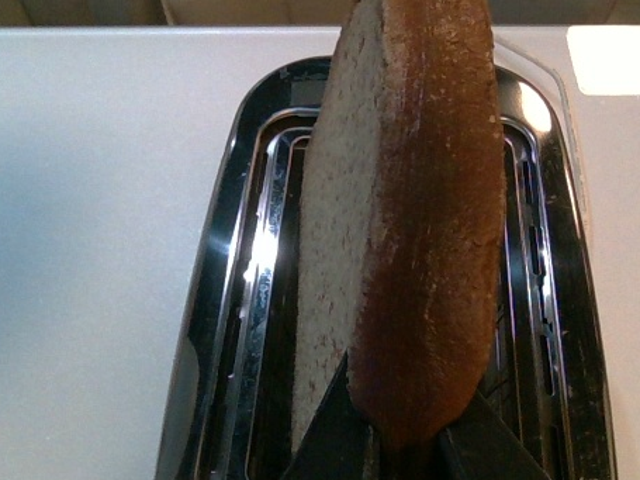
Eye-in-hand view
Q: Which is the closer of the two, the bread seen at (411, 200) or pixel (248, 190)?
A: The bread seen at (411, 200).
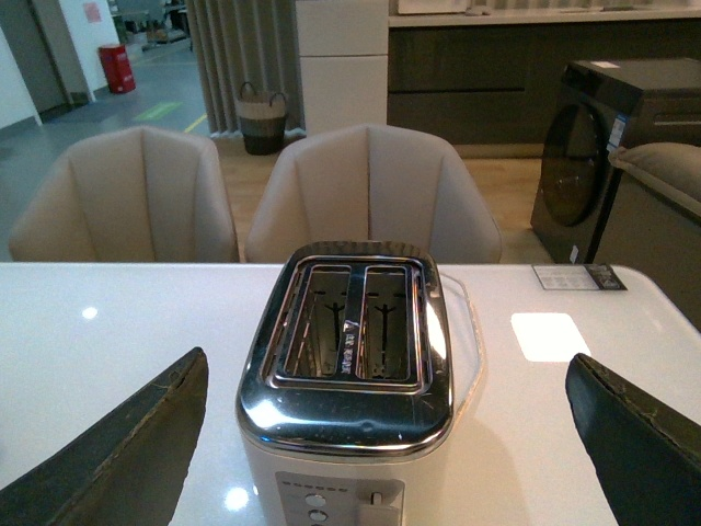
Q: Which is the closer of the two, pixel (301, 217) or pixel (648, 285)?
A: Pixel (648, 285).
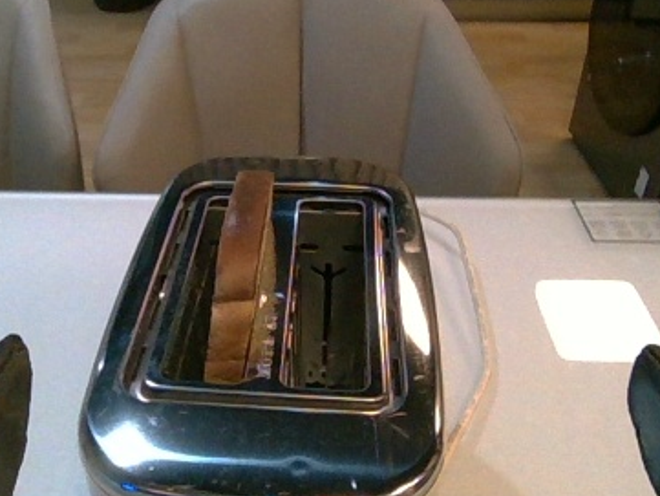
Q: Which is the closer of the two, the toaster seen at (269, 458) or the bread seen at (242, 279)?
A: The toaster.
